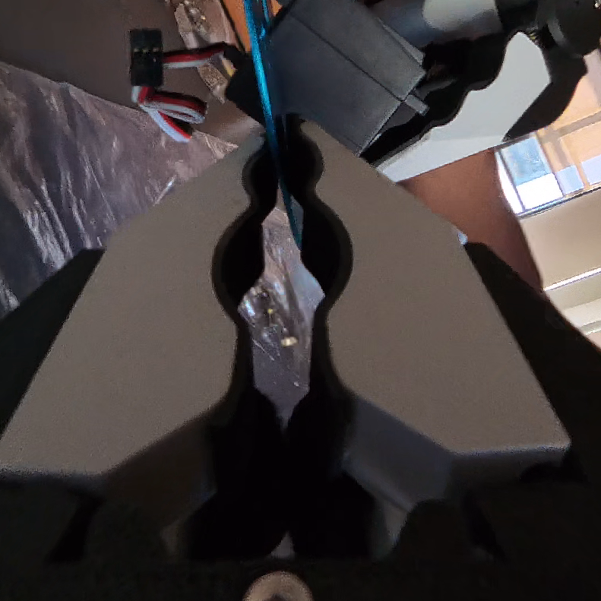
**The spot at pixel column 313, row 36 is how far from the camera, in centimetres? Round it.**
Around 15 centimetres.

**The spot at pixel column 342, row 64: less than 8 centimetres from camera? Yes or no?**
No.

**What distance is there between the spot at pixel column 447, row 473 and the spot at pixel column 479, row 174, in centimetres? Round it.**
Around 32 centimetres.

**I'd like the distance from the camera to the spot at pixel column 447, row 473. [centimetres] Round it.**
Around 7 centimetres.

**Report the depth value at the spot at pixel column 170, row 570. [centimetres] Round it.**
Around 6 centimetres.

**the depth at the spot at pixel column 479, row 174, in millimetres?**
Around 364 millimetres.

